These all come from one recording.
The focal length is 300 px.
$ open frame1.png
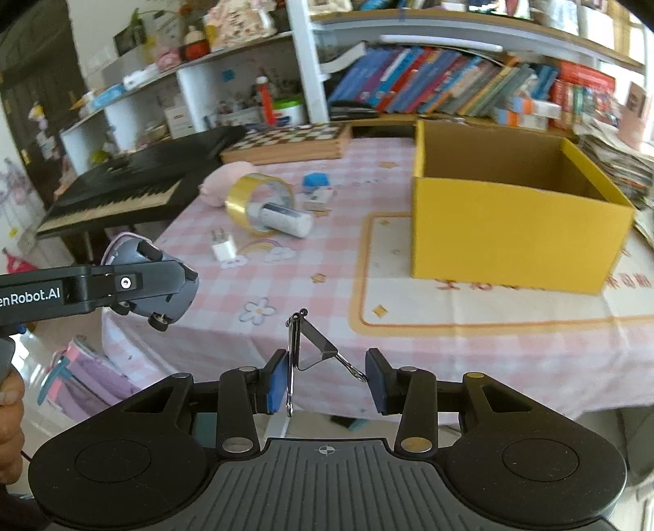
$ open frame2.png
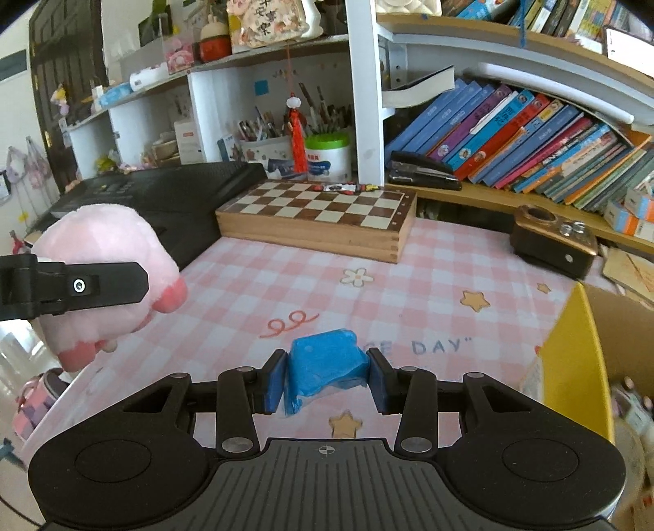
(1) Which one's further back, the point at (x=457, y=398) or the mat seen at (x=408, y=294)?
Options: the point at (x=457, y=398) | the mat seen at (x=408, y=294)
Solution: the mat seen at (x=408, y=294)
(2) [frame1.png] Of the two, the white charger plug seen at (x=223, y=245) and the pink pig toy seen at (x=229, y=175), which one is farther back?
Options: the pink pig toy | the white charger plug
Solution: the pink pig toy
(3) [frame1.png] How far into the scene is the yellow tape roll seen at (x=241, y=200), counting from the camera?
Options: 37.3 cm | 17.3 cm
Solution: 37.3 cm
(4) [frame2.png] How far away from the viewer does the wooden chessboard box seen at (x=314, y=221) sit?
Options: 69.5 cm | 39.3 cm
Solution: 39.3 cm
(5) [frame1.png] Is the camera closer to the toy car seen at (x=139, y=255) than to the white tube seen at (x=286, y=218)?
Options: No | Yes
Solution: Yes
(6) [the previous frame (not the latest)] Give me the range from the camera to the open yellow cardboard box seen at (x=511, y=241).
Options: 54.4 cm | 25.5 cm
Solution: 25.5 cm
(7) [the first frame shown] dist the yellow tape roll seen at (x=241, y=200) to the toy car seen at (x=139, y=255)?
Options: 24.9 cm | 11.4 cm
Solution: 24.9 cm
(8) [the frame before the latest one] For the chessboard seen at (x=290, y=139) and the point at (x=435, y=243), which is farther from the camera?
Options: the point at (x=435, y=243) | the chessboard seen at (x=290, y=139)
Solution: the chessboard seen at (x=290, y=139)
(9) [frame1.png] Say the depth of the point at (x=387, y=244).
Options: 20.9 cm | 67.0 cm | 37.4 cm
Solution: 37.4 cm
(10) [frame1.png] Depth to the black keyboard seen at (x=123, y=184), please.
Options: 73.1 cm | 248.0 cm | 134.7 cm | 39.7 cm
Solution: 73.1 cm
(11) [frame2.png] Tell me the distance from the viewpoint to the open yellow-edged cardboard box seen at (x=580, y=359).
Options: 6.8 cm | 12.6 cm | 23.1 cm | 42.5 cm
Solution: 12.6 cm
